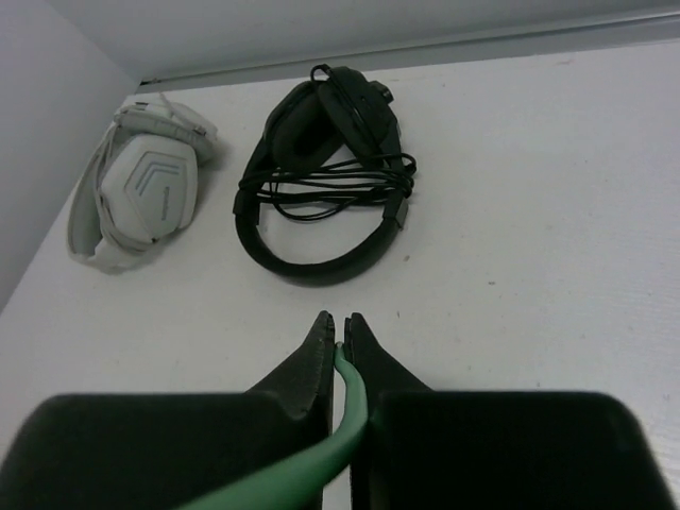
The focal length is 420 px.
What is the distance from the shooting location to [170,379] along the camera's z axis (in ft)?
1.294

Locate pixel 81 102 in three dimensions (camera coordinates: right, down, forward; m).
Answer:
(-0.465, -0.274, 0.728)

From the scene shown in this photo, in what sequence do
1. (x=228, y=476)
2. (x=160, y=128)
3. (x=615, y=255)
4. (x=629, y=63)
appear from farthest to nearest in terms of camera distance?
1. (x=160, y=128)
2. (x=629, y=63)
3. (x=615, y=255)
4. (x=228, y=476)

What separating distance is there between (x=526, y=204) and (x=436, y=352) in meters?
0.129

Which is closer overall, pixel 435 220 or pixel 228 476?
pixel 228 476

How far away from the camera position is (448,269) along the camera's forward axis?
0.317m

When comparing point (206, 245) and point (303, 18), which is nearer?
point (206, 245)

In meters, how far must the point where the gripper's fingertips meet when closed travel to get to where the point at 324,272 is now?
0.186

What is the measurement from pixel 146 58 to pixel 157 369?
0.562m

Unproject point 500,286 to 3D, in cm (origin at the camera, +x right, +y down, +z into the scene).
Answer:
(11.0, 2.0, 29.5)

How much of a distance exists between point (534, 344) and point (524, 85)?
22.3 cm

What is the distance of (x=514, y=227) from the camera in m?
0.308

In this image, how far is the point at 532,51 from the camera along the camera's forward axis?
377 mm

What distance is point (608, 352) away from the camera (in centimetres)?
25.0

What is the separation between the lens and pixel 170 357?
406mm

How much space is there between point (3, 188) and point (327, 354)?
0.778 metres

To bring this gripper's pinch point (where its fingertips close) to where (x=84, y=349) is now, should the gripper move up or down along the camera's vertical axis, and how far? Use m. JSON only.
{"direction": "down", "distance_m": 0.080}

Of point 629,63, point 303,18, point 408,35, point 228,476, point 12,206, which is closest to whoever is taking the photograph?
point 228,476

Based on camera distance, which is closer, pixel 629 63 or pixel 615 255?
pixel 615 255

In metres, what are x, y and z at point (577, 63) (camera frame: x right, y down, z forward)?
(0.192, -0.161, 0.341)

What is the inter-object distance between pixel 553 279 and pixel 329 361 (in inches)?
9.13

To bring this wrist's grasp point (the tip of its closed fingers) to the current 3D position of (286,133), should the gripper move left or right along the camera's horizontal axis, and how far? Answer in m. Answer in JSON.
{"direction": "left", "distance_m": 0.050}

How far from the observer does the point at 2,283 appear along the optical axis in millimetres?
667

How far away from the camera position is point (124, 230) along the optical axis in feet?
1.395

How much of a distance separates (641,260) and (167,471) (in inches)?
12.10

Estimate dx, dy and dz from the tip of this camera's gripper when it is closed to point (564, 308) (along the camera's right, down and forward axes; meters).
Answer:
(0.145, 0.010, 0.122)

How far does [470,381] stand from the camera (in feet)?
0.912
